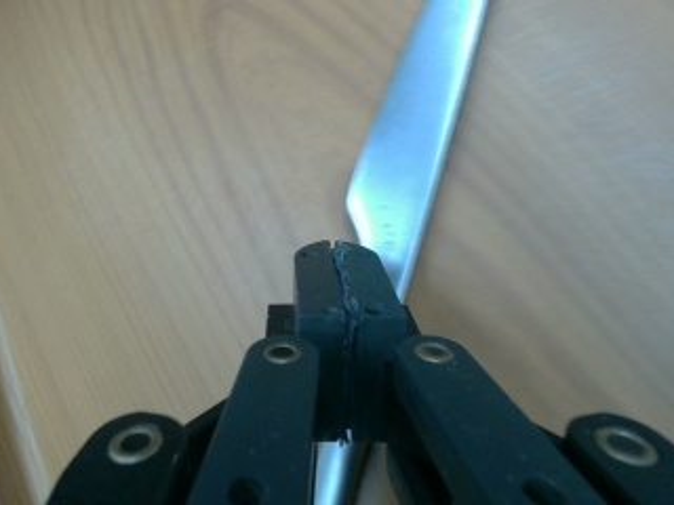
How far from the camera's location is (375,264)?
0.091 meters

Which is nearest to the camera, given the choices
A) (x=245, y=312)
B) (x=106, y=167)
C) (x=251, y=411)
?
(x=251, y=411)

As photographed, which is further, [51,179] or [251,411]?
[51,179]

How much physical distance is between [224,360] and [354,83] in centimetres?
8.9

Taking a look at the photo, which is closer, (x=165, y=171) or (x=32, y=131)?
(x=165, y=171)

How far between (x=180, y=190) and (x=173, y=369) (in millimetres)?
57

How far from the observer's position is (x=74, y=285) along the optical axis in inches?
5.95

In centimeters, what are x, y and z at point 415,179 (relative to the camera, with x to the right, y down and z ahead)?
(2.0, -1.9, 12.2)

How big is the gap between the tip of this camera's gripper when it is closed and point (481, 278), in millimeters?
36

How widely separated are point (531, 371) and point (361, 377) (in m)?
0.049

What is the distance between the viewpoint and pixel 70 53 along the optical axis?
0.175 meters

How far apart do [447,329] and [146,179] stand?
0.108m

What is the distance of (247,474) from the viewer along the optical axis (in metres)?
0.048

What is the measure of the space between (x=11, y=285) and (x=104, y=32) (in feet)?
0.343

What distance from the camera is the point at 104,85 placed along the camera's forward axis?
0.544 feet

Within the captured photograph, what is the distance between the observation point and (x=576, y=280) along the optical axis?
0.353 ft

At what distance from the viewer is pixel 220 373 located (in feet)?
0.422

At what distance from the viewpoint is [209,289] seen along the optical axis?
13.5cm

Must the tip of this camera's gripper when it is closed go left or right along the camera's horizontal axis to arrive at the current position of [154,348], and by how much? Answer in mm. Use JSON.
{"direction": "left", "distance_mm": 54}

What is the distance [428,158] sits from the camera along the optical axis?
0.122 metres

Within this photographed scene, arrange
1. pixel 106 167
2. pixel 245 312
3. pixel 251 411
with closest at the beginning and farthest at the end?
pixel 251 411, pixel 245 312, pixel 106 167

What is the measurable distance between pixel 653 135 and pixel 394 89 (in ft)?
0.203

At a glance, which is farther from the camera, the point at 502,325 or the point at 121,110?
the point at 121,110

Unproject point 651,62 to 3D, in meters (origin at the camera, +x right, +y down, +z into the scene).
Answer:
(0.073, -0.045, 0.114)

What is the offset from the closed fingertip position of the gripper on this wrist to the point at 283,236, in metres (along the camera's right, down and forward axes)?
(-0.014, -0.011, 0.018)

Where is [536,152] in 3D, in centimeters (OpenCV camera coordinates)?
(4.8, -2.5, 11.7)

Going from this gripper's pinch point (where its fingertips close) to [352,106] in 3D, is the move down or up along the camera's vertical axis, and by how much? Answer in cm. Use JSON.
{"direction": "up", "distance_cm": 4.9}
